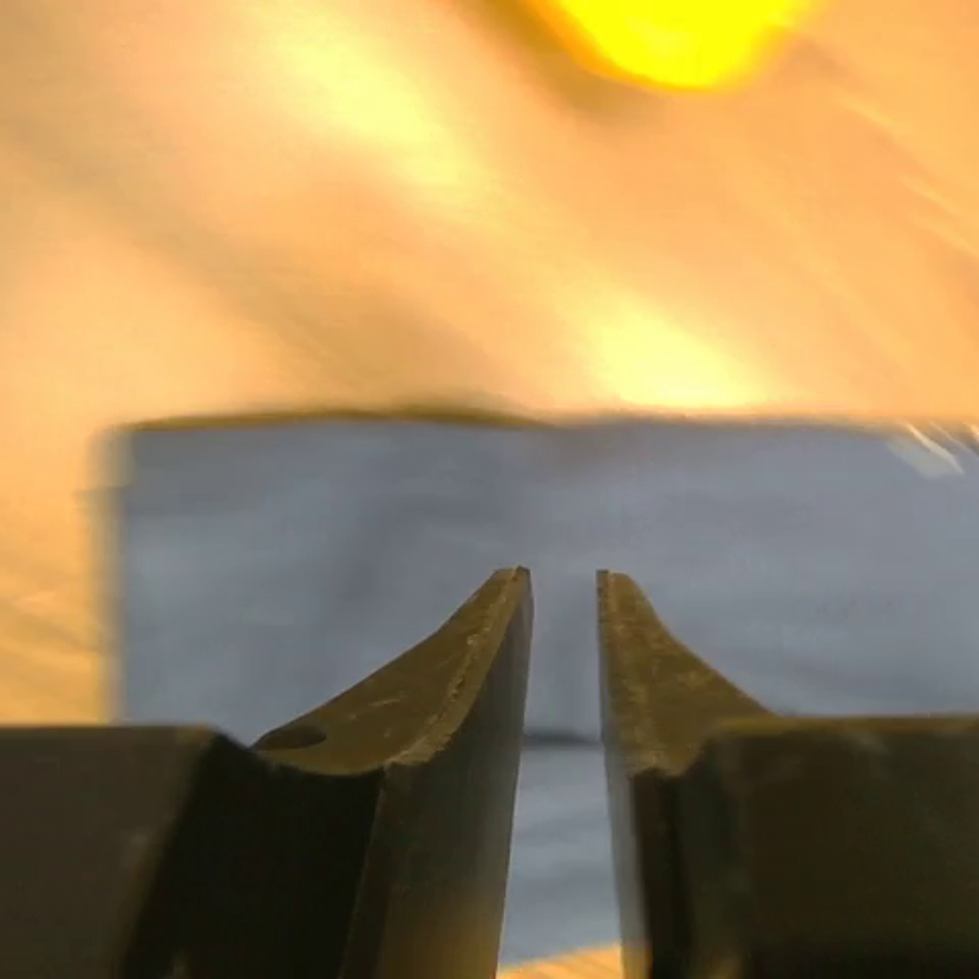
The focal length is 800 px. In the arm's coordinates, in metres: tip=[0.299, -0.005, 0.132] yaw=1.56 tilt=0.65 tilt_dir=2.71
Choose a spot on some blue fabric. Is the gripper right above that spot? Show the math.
Blue fabric: pixel (847, 582)
Going straight down, the gripper lands at: (467, 445)
Error right in the picture: about 0.149 m
Error up in the picture: about -0.069 m
Picture right, in the arm's axes = (cos(yaw), sin(yaw)) = (cos(1.56), sin(1.56)) = (0.011, 1.000)
Picture up, in the arm's axes = (-sin(yaw), cos(yaw)) = (-1.000, 0.011)
Move = error right * picture right + error up * picture up = 0.149 * (0.011, 1.000) + (-0.069) * (-1.000, 0.011) = (0.071, 0.148) m
New position = tip + move = (0.299, -0.005) + (0.071, 0.148) = (0.370, 0.143) m
Length of the move = sqrt(0.071^2 + 0.148^2) = 0.164 m
Lined up (within 0.02 m)? 0.164 >= 0.02, so no
